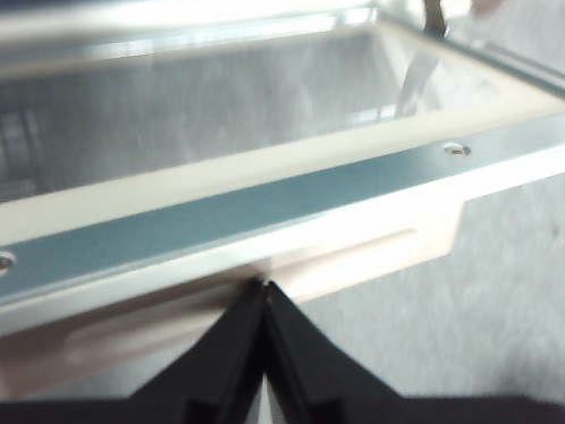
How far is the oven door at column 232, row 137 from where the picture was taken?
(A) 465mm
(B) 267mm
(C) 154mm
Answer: (B) 267mm
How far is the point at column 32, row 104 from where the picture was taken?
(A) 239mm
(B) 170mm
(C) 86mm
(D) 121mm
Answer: (A) 239mm
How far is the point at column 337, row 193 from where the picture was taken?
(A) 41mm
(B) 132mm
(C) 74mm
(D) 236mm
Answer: (B) 132mm
